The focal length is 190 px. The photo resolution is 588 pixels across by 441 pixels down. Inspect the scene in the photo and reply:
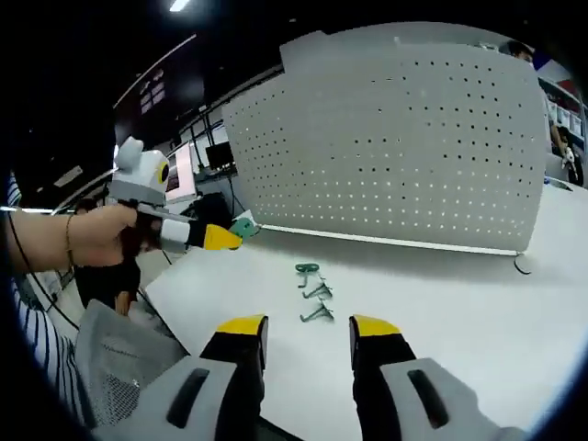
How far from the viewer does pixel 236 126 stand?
430 mm

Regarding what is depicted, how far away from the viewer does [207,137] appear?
437.5 cm

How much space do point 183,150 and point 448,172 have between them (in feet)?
2.828

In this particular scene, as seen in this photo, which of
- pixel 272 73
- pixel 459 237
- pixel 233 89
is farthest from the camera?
pixel 233 89

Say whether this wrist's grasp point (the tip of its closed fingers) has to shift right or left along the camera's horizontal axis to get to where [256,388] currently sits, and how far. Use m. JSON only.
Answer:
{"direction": "left", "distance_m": 0.032}

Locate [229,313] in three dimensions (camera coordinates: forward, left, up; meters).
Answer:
(0.295, 0.132, -0.154)

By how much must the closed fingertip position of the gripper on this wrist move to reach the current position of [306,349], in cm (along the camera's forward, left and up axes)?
(8.7, 0.9, -10.6)

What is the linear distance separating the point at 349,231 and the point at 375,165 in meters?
0.158

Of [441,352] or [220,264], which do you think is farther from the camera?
[220,264]

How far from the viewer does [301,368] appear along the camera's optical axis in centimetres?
19.0

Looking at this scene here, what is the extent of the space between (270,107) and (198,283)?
0.424 meters

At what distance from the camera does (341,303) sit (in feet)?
0.895

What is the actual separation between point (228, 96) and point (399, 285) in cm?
491.8

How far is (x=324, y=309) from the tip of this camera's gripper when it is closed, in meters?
0.158

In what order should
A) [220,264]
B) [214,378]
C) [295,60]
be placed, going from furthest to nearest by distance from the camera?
[295,60]
[220,264]
[214,378]

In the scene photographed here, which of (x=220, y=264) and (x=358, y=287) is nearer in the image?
(x=358, y=287)

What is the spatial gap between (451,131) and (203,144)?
18.638 feet

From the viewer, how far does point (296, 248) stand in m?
0.435

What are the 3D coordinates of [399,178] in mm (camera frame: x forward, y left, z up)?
(300, -162, 80)

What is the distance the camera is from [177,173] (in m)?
0.694

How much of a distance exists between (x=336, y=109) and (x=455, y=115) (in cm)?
20.3

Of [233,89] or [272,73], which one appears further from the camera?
[233,89]

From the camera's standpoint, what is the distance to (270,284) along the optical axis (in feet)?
1.137

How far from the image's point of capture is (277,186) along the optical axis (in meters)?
0.460

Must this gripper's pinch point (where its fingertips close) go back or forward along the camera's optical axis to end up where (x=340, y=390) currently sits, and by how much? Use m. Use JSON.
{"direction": "forward", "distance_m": 0.026}

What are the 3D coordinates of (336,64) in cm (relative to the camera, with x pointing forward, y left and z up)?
(24.4, -5.4, 27.4)

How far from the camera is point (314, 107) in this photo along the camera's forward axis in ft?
1.016
